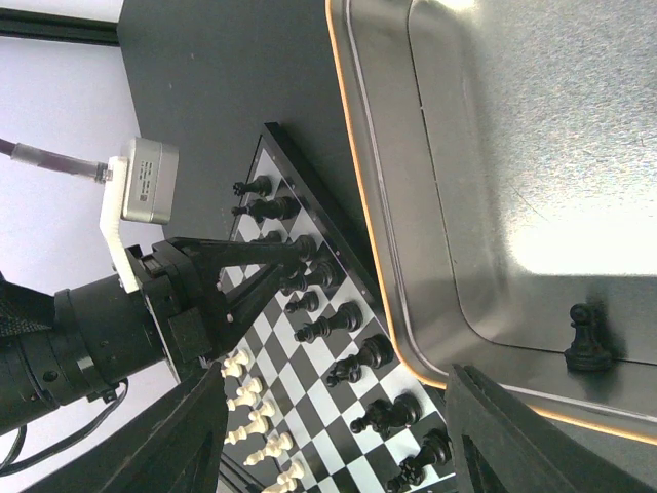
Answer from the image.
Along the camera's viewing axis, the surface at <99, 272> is 26.0 inches out.
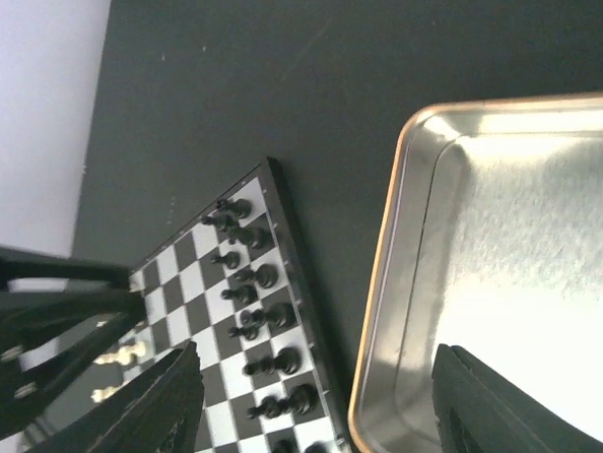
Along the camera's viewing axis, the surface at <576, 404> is 7.5 inches out.
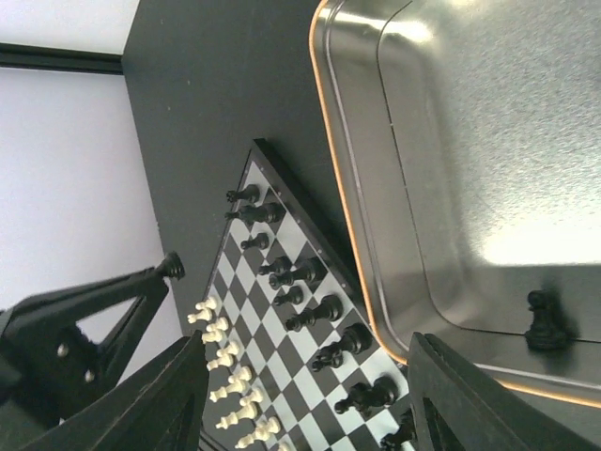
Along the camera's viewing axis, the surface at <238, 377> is 16.3 inches out.
